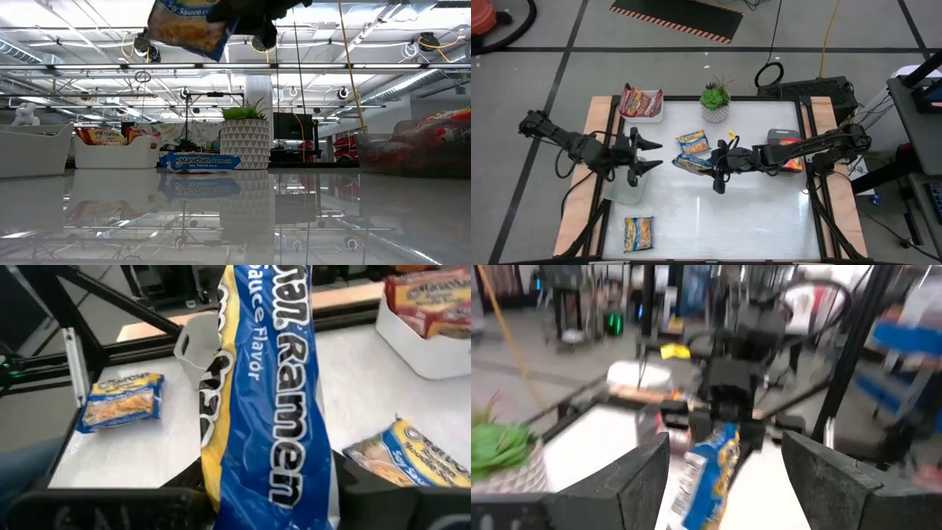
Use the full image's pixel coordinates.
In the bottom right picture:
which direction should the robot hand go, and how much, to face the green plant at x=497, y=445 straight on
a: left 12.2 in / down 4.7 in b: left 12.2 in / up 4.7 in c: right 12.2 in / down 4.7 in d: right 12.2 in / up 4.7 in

a: left 12.2 in / down 4.7 in

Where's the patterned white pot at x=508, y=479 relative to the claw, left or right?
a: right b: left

b: left

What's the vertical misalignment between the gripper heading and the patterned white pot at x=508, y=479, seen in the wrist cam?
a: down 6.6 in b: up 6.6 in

a: down 6.6 in

